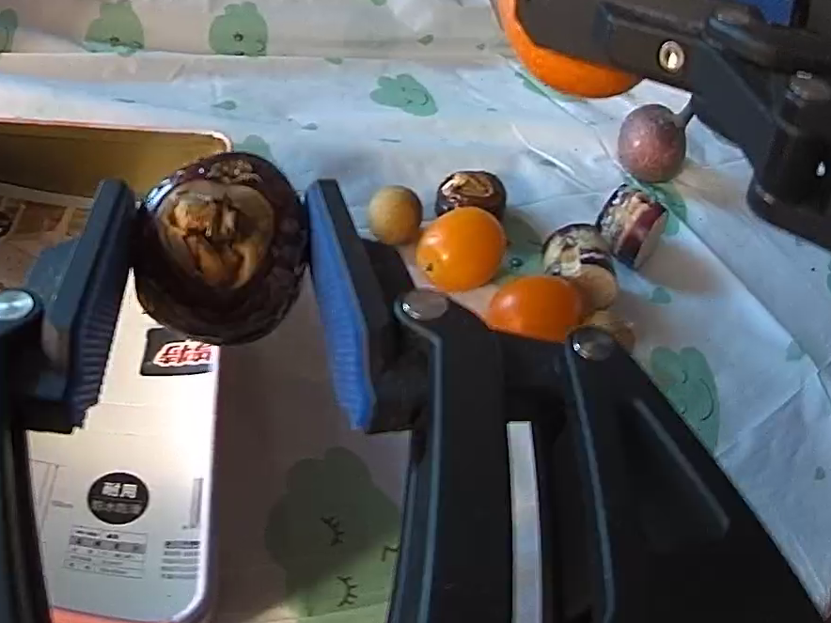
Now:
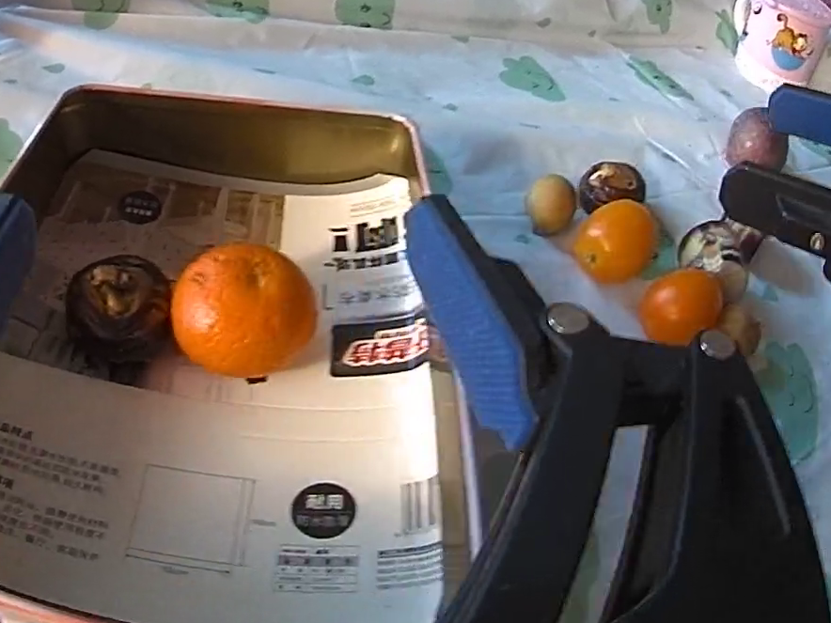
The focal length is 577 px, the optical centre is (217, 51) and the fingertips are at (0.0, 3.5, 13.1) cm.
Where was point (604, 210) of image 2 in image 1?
[444, 218]
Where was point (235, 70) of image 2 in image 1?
[98, 100]
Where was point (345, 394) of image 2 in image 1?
[150, 391]
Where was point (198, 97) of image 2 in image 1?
[42, 123]
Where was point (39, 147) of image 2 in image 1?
out of view
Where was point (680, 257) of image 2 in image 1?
[542, 262]
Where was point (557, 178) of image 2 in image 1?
[401, 189]
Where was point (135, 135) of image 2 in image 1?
out of view
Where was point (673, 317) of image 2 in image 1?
[515, 323]
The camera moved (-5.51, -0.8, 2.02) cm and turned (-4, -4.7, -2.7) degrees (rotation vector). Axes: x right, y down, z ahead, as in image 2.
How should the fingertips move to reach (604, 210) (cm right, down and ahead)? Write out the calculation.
Same point in image 1: (444, 218)
Lens distortion: too large to triangulate
Estimated depth ≈ 19.8 cm
Right of the camera ≈ 16.5 cm
Down from the camera ≈ 6.7 cm
Offset = (right, down, depth) − fingertips = (16.5, 6.7, 19.8) − (0.0, 3.5, 13.1) = (16.5, 3.2, 6.7) cm
Between the fingers? no
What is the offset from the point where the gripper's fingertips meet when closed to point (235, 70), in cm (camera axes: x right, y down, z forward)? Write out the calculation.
Same point in image 1: (98, 100)
Lens distortion: small
Corrected for the turn = (98, 100) rotated by (4, 4.7, 2.7) degrees = (146, 55)
Parallax in x = 146 − 235 = -89 px
Pixels from centre = 146 − 217 = -71 px
Depth = (focal length × move right − pixels from centre × move ahead) ÷ parallax = (577 × (-5.51) − (-71) × 2.02) ÷ (-89) = (-3179.27 − (-143.42)) ÷ (-89) = -3035.85 ÷ (-89) = 34.1 cm
Right of the camera = (x − centre x) × depth ÷ focal length = (235 − 217) × 34.1 ÷ 577 = 1.1 cm
Down from the camera = (y − centre y) × depth ÷ focal length = (70 − 51) × 34.1 ÷ 577 = 1.1 cm
Offset = (right, down, depth) − fingertips = (1.1, 1.1, 34.1) − (0.0, 3.5, 13.1) = (1.1, -2.4, 21.0) cm
Between the fingers? no
